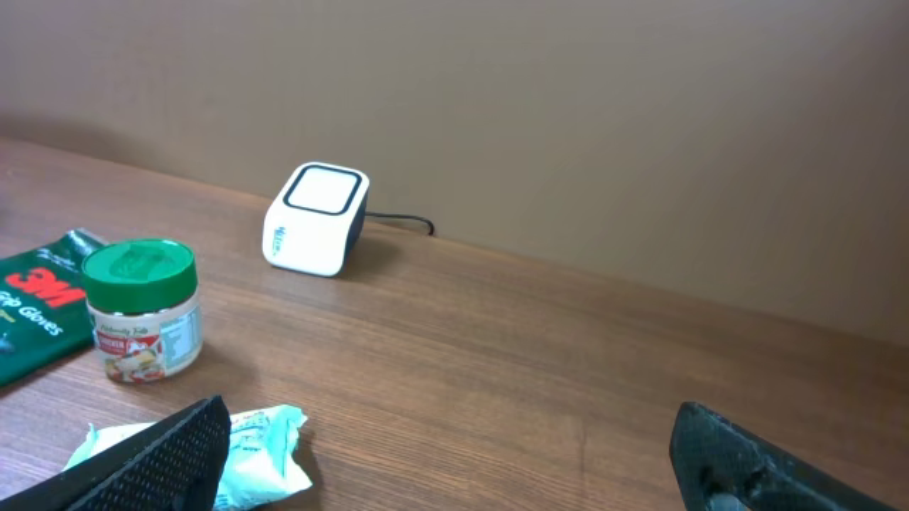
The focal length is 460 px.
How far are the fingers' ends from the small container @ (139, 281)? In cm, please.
28.0 cm
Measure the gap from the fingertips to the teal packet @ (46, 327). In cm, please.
38.0 cm
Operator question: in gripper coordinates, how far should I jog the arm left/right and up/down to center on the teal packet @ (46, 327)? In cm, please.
left by 29.7 cm / down by 11.6 cm
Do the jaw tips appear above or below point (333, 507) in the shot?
above
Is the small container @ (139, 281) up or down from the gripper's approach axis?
down
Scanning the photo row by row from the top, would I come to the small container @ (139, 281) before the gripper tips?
yes
